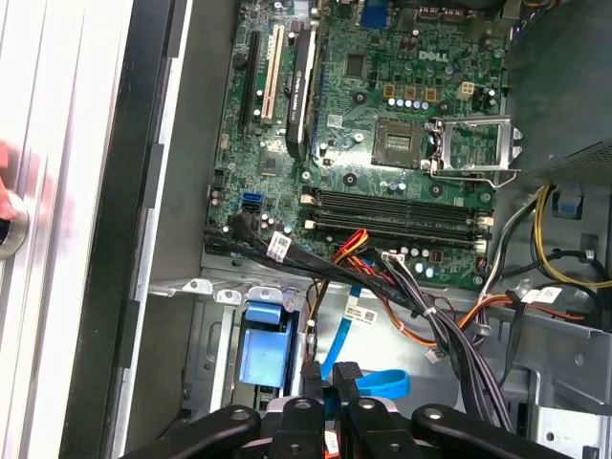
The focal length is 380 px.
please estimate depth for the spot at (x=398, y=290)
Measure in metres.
0.272

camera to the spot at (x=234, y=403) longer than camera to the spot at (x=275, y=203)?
No

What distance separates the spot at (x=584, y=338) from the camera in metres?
0.197

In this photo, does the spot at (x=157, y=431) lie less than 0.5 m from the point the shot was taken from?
Yes

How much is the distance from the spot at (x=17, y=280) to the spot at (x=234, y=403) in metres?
0.292

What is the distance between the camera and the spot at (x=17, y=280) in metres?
0.356

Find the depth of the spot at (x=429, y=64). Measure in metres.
0.334

